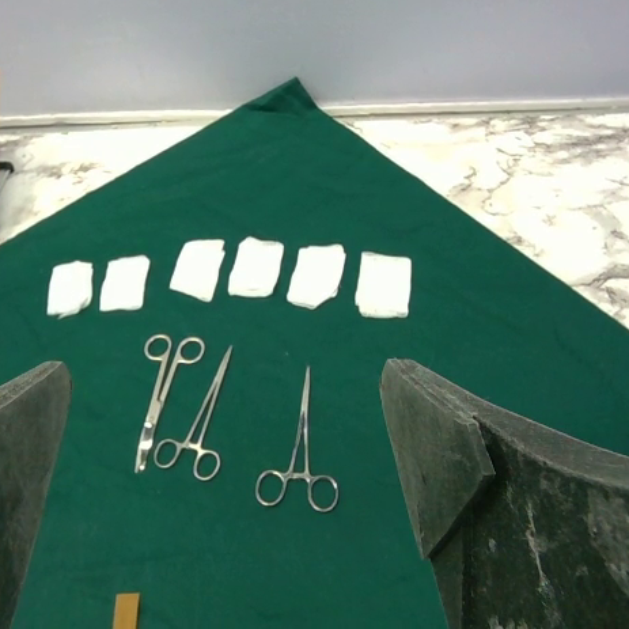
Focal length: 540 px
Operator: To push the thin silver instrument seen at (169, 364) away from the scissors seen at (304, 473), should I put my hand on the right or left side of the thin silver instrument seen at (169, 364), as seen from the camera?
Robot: right
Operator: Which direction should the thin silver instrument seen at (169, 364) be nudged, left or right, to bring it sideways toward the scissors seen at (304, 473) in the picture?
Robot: right
